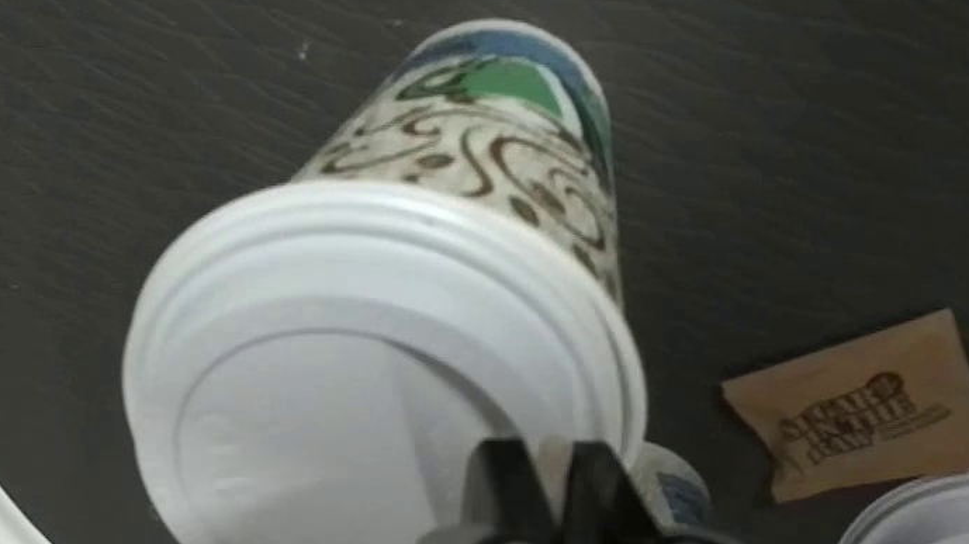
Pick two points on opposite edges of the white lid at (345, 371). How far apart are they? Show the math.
True span ≈ 8.5 cm
Opposite edges: (130, 422), (616, 308)
Span in pixels = √((616 - 130)² + (422 - 308)²) = 499 px
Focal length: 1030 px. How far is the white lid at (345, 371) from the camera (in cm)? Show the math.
Depth = focal length · true span / span in pixels = 1030 · 8.5 / 499 = 17.5 cm
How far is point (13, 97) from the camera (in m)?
0.310
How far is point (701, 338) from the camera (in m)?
0.291
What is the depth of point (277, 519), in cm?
18.3
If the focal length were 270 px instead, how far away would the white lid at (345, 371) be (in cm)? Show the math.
Depth = focal length · true span / span in pixels = 270 · 8.5 / 499 = 4.6 cm
